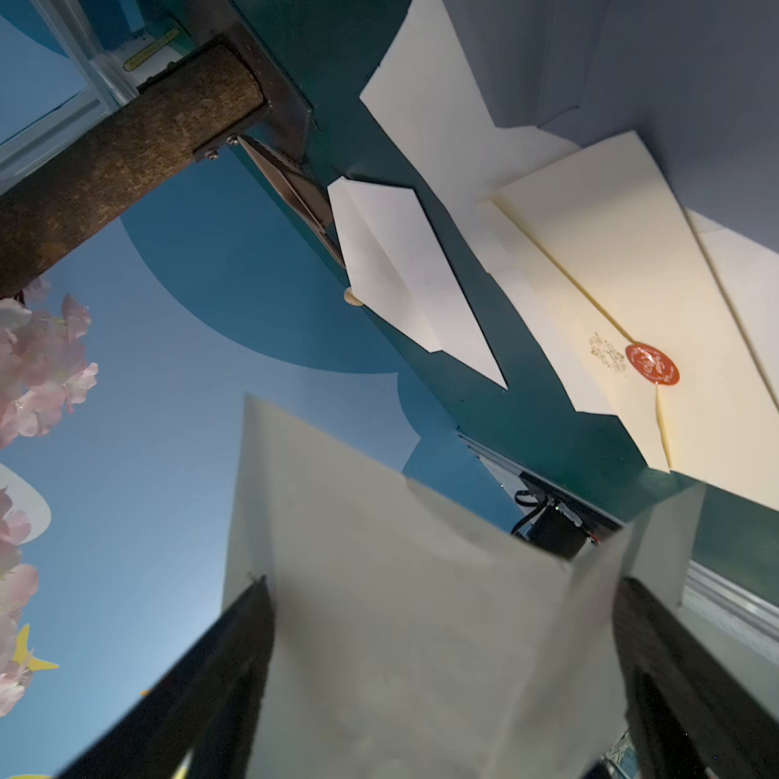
### What left/right and up/down correction puts the cream envelope at column 596, row 209 dead ahead of the jaws, in m?
Slide 0.068 metres to the right and 0.059 metres up.

### Tell me the sideways distance I'd have to cover to line up with the red seal. Answer in m.
Around 0.115 metres to the right.

### Tool tip moves 0.076 metres along its heading. Still short of the cream envelope at column 596, row 209 afterwards? Write 1 for yes and 0 for no.
1

### would 0.1 metres of forward travel leave the gripper short of the red seal
Write 1 for yes and 0 for no.
1

